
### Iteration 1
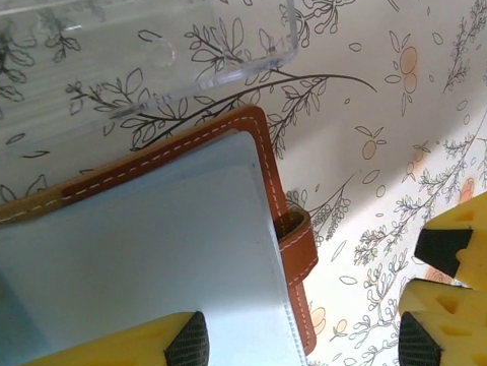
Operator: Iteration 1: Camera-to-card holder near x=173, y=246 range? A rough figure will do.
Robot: About 10cm.

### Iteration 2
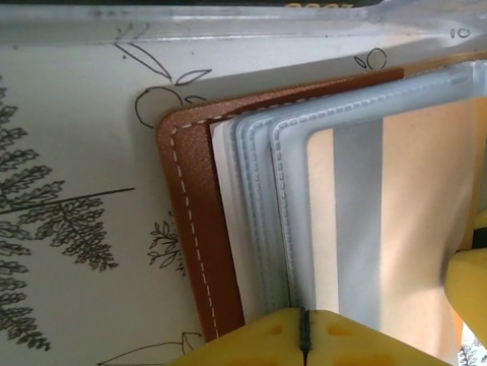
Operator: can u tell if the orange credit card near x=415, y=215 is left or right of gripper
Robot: Right.
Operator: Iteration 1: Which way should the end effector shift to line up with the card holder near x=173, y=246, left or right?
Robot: Left.
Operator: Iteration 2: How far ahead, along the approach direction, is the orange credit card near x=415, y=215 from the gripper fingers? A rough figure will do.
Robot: About 2cm.
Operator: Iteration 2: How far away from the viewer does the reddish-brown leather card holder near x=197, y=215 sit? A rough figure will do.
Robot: About 8cm.
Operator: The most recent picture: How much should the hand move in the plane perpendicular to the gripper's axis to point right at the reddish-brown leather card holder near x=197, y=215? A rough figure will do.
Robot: Left by 2cm, up by 3cm.
